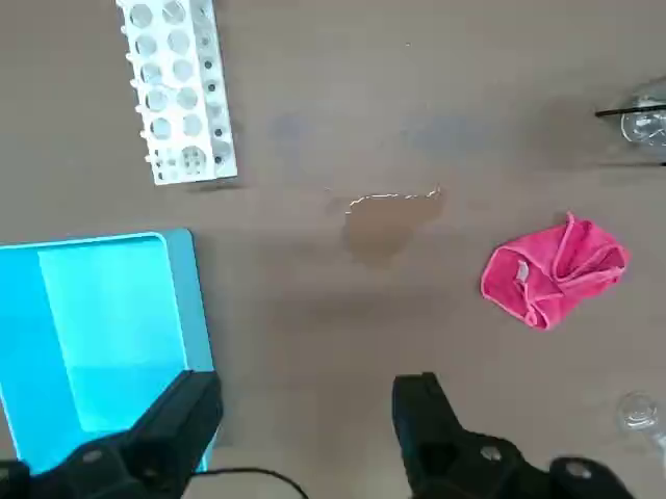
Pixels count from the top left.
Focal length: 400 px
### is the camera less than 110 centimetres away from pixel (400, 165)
yes

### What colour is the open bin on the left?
Bright blue

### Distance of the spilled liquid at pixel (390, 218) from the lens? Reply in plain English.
The spilled liquid at pixel (390, 218) sits 54.3 centimetres from the camera.

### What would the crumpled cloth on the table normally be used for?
Wiping and drying surfaces

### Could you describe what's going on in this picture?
Two black robot grippers reach in from the bottom edge over a brownish-grey tabletop with a small puddle of clear liquid near the middle. Around it are a crumpled cloth, an open plastic bin and a white rack-like object full of round holes. Some clear, glass-like items are partly visible along the right edge.

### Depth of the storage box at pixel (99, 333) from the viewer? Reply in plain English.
The distance from the camera to the storage box at pixel (99, 333) is 58.4 centimetres.

